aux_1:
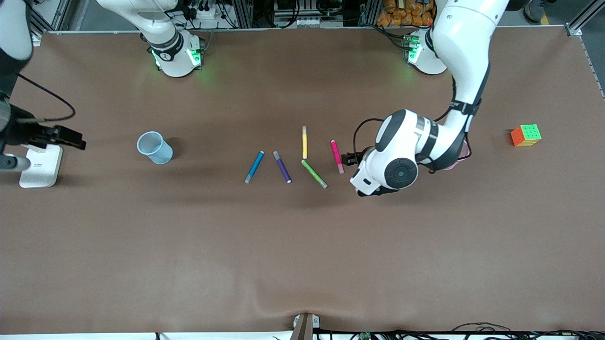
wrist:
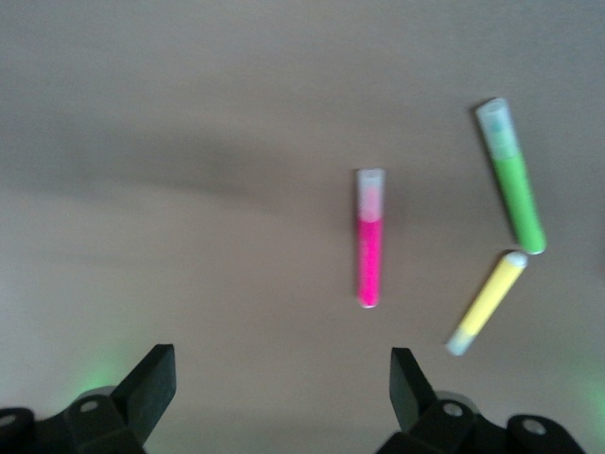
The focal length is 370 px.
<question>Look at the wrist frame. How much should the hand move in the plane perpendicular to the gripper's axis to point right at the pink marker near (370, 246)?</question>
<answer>5.9 cm right / 4.1 cm up</answer>
